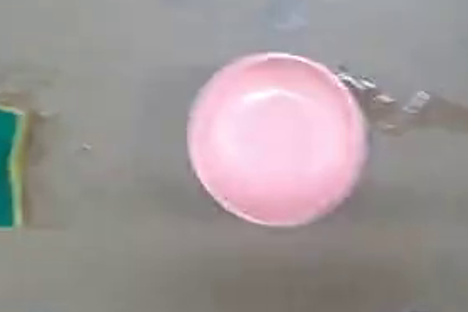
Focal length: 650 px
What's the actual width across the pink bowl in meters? The estimated width of the pink bowl is 0.145m.
